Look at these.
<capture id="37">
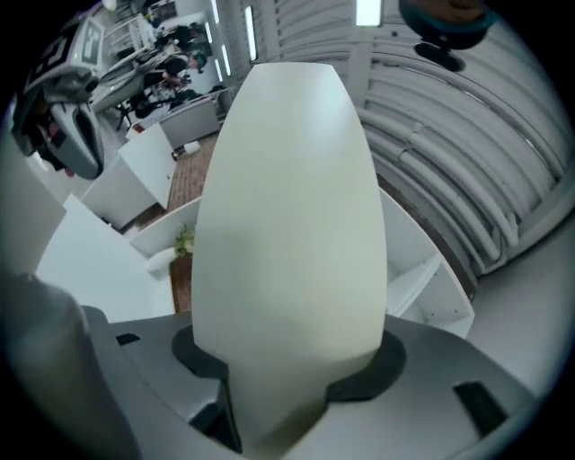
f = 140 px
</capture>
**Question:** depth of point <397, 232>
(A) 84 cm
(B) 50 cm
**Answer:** (B) 50 cm

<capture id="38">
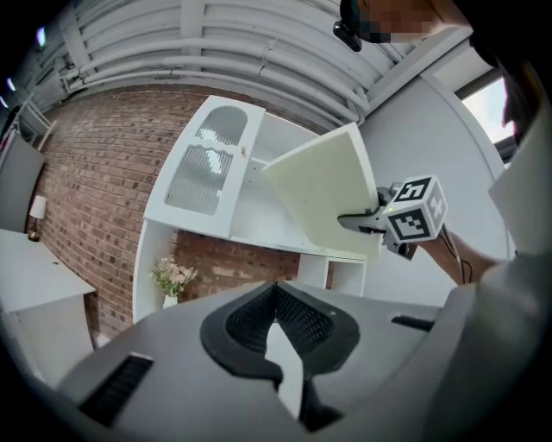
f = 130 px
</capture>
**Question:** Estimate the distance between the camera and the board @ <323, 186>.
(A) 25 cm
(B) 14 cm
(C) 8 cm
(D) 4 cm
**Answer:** (A) 25 cm

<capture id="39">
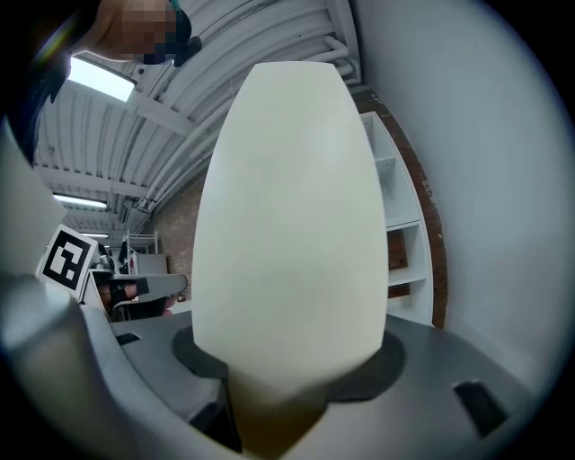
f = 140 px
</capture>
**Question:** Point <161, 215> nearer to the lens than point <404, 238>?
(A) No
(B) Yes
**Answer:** (A) No

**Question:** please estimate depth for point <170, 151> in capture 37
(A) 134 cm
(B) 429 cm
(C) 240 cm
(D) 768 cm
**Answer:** (A) 134 cm

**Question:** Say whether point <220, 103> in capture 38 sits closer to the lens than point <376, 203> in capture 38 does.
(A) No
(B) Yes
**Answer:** (A) No

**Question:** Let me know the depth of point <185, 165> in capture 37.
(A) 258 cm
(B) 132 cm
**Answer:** (B) 132 cm

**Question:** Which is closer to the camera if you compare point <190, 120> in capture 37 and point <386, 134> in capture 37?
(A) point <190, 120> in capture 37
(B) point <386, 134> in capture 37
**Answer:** (B) point <386, 134> in capture 37

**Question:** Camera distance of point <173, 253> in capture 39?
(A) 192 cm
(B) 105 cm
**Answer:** (A) 192 cm

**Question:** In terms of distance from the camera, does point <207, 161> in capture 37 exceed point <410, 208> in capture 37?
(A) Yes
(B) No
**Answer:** (A) Yes

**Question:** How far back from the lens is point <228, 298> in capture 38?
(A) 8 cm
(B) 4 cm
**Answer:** (A) 8 cm

